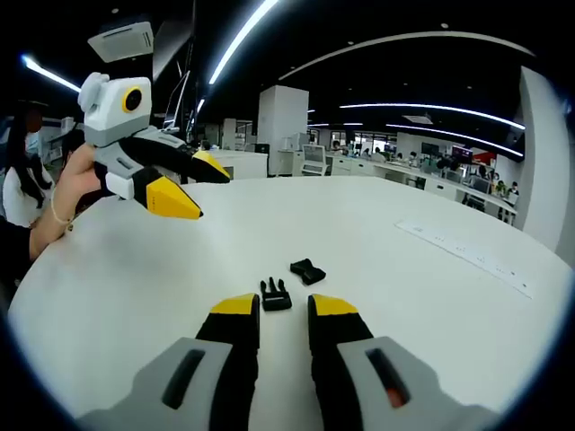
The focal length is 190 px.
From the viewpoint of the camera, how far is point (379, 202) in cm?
41.6

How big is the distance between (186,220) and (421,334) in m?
0.32

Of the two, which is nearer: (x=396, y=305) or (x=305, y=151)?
(x=396, y=305)

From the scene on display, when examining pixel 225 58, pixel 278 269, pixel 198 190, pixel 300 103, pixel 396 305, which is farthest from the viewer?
pixel 300 103

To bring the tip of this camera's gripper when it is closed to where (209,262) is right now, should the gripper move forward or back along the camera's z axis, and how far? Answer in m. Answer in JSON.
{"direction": "forward", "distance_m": 0.045}

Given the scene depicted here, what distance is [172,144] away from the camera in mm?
173

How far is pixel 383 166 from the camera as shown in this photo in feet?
7.66

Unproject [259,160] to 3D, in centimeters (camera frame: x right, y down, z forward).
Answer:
(-30.3, -60.6, 203.8)

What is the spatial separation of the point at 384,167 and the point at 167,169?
2648mm

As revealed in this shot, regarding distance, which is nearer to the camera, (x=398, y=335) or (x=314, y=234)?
(x=398, y=335)

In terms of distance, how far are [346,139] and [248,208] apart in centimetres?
568.7

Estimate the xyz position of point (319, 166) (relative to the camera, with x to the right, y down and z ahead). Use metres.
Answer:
(0.579, -0.850, 3.243)

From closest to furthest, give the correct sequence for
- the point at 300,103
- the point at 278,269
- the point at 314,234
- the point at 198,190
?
the point at 278,269, the point at 314,234, the point at 198,190, the point at 300,103

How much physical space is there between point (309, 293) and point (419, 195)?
2.101ft

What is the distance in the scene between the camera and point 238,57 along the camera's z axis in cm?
286.5

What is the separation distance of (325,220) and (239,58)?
440.6 cm

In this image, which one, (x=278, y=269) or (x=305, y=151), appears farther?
(x=305, y=151)

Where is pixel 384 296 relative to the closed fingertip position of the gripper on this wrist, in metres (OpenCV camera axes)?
(0.071, 0.014, 0.005)

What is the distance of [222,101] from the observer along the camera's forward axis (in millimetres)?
4721

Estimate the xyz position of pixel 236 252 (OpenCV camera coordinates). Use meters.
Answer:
(-0.053, 0.040, 0.194)

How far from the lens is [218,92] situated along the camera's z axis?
4.57m

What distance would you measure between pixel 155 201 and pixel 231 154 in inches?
83.31

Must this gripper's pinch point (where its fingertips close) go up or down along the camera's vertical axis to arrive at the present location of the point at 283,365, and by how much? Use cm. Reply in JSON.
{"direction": "down", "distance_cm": 3.0}

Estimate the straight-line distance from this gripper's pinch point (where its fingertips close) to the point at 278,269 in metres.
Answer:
0.05

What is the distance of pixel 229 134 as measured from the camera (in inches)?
210.12

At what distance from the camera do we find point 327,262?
0.601 feet

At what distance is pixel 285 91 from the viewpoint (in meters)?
4.15
